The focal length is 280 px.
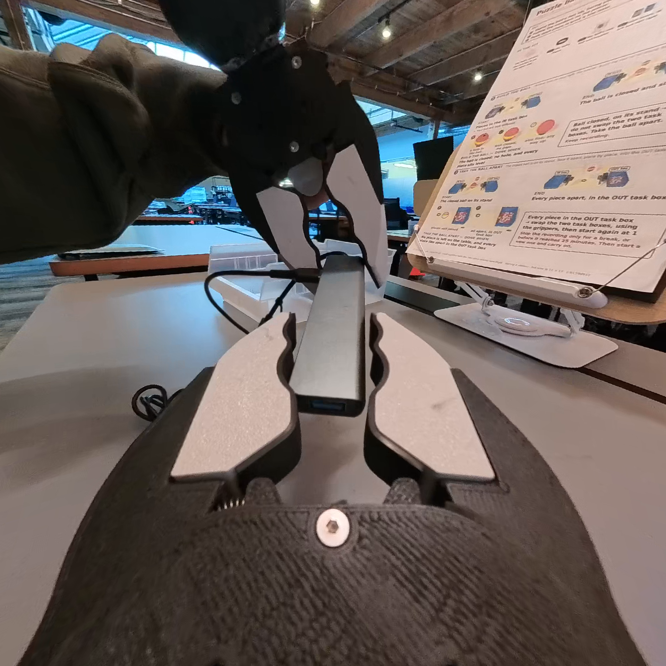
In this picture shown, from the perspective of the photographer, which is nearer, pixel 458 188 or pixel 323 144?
pixel 323 144

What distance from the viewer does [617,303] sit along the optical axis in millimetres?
277

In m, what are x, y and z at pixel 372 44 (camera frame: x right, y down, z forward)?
(0.652, -4.774, 4.630)

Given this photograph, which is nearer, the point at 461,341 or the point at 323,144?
the point at 323,144

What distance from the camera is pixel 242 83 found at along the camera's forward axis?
16.2 centimetres

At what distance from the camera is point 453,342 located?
1.333 ft

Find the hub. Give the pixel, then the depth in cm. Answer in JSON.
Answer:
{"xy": [331, 342], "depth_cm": 12.1}

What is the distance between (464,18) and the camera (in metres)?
3.752

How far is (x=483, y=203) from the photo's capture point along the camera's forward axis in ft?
1.306

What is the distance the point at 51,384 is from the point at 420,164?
7.171 ft

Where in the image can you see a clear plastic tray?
[248, 263]

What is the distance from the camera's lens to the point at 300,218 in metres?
0.189

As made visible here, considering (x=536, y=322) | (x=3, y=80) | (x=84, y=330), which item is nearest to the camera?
(x=3, y=80)

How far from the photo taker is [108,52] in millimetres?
185

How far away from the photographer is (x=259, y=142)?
171mm

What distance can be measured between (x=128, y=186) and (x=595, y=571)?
321mm

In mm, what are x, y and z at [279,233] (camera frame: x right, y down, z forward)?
(-37, -68, 191)

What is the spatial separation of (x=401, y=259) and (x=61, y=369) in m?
2.666

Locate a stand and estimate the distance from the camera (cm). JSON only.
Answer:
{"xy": [520, 283], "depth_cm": 32.7}

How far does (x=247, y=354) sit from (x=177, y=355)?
0.967ft
